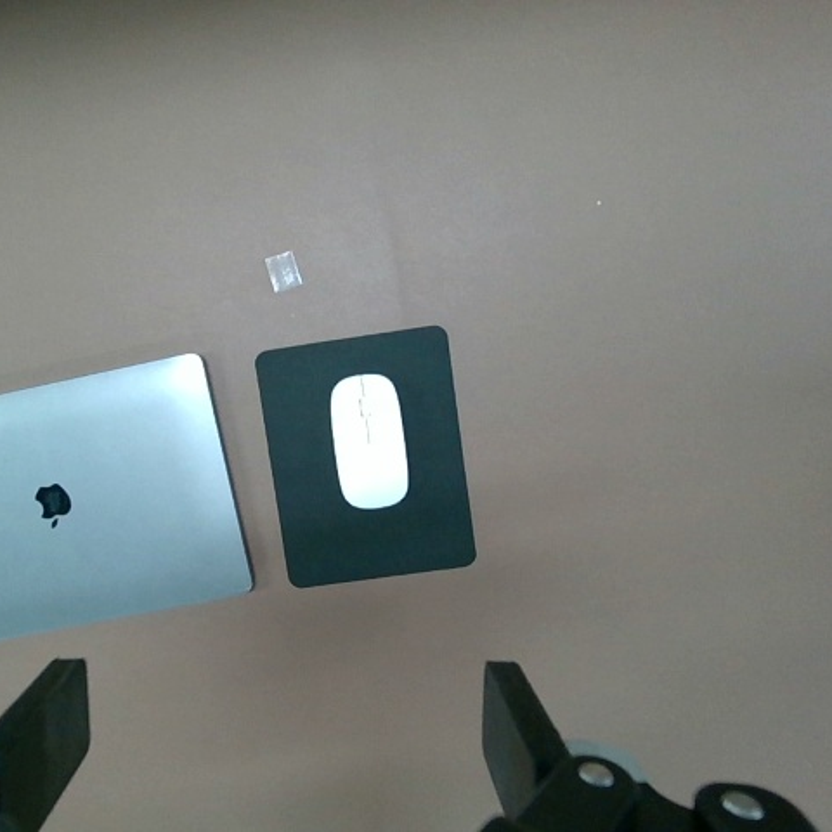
the small pale tape scrap at 283,271 vertical offset from gripper line, tool frame: up 0.154 metres
left or right from the gripper to the small pale tape scrap at 283,271: left
estimated depth of the small pale tape scrap at 283,271: 0.562 metres
